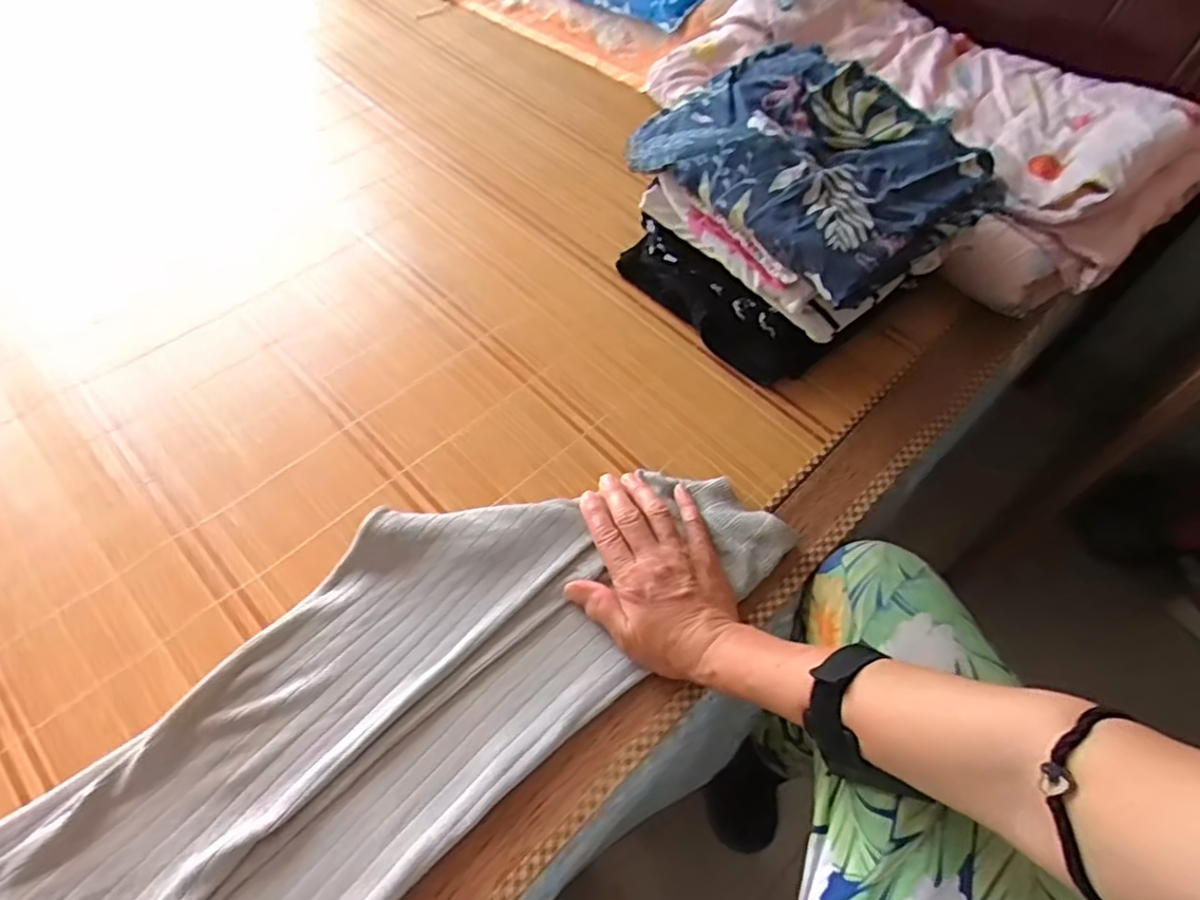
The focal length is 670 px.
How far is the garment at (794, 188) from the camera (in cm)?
58.6
